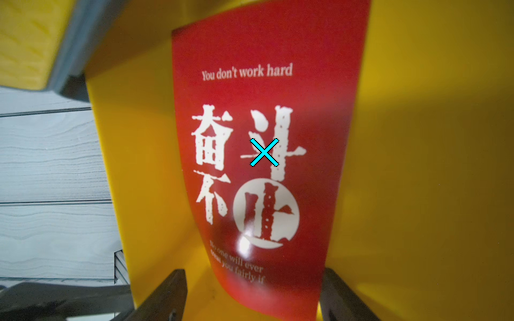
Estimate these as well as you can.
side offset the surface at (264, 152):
right: 0.004 metres
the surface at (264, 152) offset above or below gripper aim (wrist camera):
up: 0.057 metres
